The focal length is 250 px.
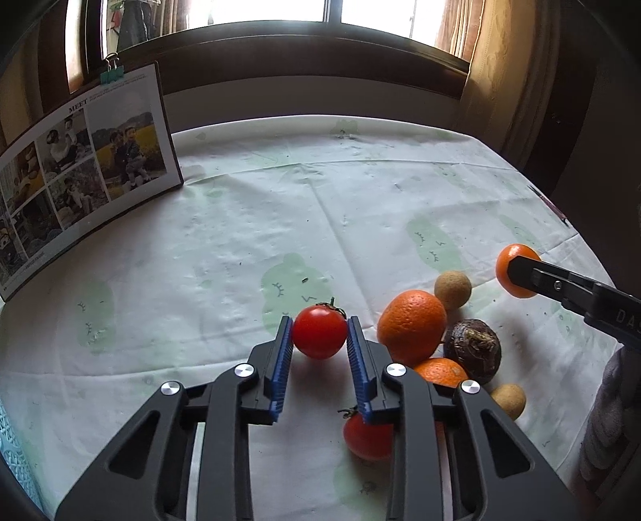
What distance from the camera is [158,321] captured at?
0.420 feet

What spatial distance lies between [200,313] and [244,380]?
78 millimetres

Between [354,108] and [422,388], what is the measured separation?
2.210ft

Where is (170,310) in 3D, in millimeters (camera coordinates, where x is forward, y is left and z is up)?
(133, 93, -30)

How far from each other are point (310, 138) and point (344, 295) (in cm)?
23.8

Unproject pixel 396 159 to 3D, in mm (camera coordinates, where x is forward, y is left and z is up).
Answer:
(286, -100, 133)

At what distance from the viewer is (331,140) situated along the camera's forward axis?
301 mm

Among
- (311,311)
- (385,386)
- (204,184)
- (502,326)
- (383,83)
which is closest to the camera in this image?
(385,386)

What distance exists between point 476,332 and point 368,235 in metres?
0.108

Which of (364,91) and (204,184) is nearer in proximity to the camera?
(204,184)

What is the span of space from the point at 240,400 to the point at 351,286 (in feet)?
0.345

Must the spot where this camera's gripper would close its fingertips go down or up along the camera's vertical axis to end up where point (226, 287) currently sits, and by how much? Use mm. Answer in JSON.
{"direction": "up", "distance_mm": 19}

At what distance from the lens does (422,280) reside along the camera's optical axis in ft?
0.540

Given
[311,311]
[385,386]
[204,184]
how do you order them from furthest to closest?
[204,184], [311,311], [385,386]

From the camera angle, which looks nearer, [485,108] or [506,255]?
[506,255]

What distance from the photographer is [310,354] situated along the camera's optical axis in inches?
4.51

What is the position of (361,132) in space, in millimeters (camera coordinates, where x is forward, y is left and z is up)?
(324, -64, 193)

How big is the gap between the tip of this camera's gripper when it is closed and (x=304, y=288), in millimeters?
31

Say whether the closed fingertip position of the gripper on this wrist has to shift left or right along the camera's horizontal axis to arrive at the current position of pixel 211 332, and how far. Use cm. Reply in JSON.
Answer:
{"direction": "left", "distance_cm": 6.1}

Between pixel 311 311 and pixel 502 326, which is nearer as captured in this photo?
pixel 311 311

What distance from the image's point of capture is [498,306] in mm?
152

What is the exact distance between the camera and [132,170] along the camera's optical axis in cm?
17.9

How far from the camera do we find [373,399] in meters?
0.071

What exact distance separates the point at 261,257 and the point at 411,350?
0.113 metres

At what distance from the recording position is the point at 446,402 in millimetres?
65

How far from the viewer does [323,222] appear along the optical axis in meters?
0.195

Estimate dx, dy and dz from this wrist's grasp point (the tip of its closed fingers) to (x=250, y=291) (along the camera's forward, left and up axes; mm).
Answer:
(18, 42, 17)
